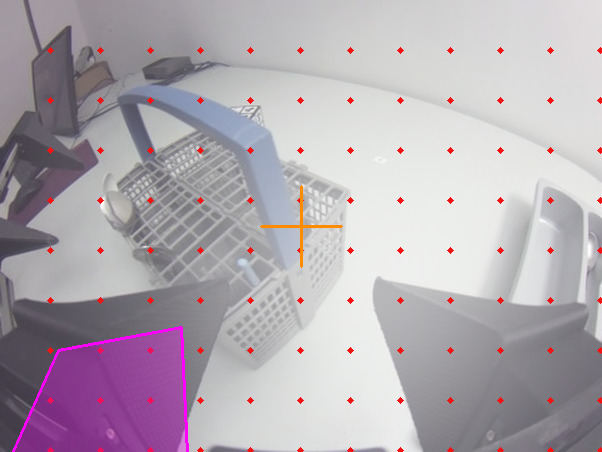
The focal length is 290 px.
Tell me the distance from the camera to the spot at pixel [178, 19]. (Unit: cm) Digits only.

85.4

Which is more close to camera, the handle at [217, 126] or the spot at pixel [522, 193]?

handle at [217, 126]

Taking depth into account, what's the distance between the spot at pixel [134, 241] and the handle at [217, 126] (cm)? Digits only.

14.5

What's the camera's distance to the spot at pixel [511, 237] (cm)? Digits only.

30.2

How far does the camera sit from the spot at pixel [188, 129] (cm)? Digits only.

57.5

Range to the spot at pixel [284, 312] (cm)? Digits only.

21.3

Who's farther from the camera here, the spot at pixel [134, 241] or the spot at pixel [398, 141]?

spot at pixel [398, 141]

